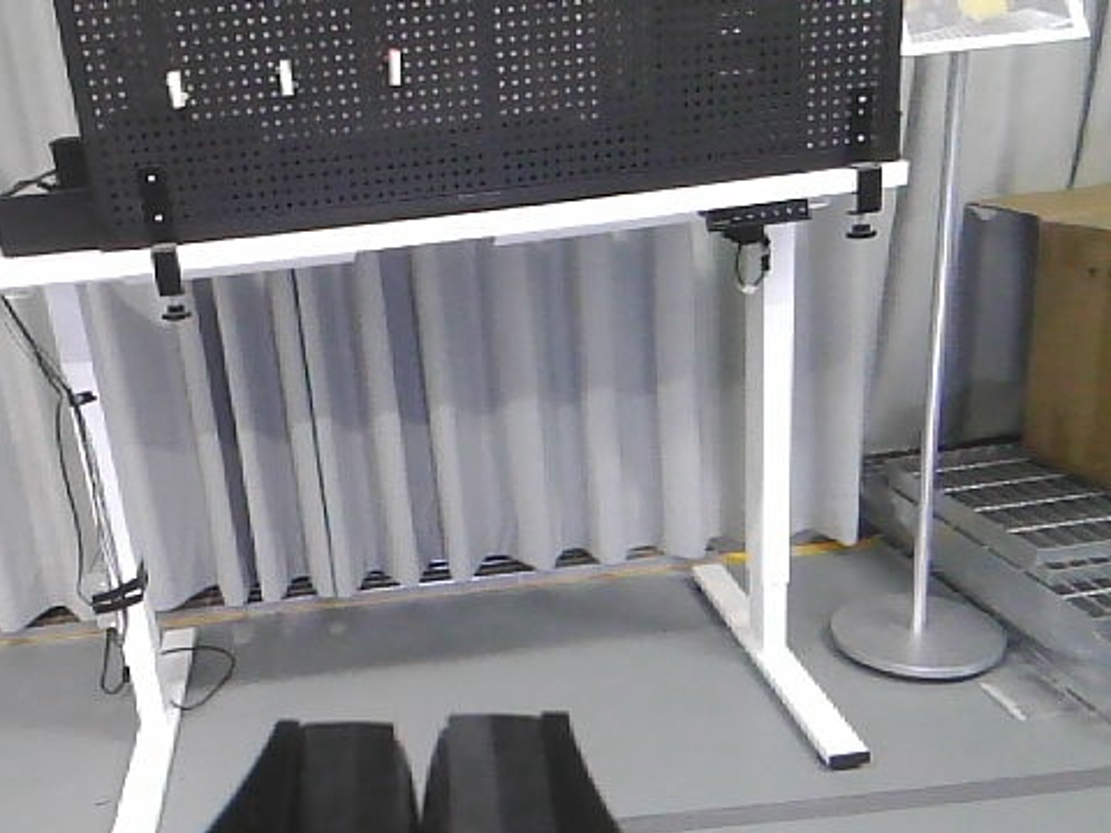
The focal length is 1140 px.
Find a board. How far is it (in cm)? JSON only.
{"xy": [491, 96], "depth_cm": 136.3}
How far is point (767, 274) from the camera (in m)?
1.67
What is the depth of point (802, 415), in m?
2.28
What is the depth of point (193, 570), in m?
2.31
